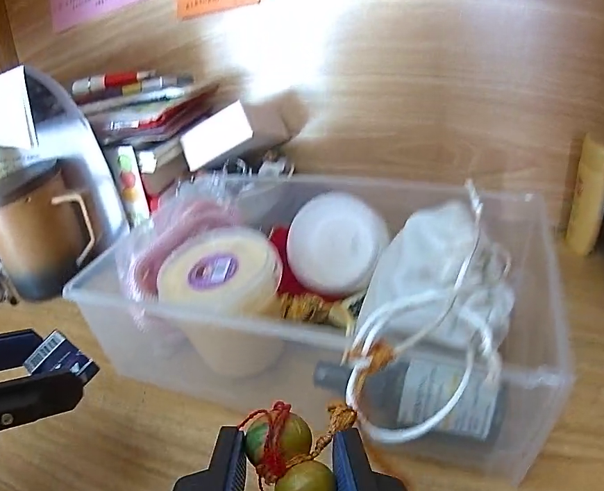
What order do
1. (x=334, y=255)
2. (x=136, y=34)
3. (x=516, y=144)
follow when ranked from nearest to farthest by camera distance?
1. (x=334, y=255)
2. (x=516, y=144)
3. (x=136, y=34)

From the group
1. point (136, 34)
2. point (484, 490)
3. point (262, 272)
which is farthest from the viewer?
point (136, 34)

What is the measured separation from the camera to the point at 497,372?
13.4 cm

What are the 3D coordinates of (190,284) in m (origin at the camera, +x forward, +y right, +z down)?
(0.222, -0.059, 0.020)

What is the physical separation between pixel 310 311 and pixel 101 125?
248 mm

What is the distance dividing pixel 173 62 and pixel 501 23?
31.8 cm

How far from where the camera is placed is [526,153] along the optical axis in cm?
34.7

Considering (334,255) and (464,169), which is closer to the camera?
(334,255)

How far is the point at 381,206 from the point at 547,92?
0.639ft

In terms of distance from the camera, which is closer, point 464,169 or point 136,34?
point 464,169

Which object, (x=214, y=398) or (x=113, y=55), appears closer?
(x=214, y=398)

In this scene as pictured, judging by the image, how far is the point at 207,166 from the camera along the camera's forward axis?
0.382 meters

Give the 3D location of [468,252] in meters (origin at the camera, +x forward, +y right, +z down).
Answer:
(0.174, 0.071, 0.001)

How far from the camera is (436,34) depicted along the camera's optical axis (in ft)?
1.071

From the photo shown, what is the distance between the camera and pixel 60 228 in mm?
346

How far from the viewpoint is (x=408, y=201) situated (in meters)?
0.285

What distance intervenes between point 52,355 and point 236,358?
9.2 cm

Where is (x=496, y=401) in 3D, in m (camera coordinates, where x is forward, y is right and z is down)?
(0.141, 0.074, 0.055)

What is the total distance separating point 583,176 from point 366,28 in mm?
219

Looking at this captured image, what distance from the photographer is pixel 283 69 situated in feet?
1.274

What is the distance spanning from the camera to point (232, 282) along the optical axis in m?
0.216

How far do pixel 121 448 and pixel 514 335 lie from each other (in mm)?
248

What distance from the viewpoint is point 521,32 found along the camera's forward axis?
0.976ft
